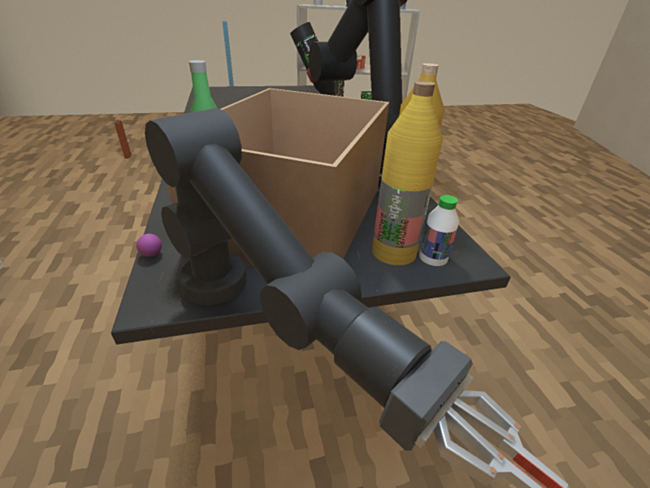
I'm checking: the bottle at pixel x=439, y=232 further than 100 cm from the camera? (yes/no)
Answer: no
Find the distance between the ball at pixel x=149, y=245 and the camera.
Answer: 63.6 cm
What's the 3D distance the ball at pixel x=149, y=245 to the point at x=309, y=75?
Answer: 76.1 cm
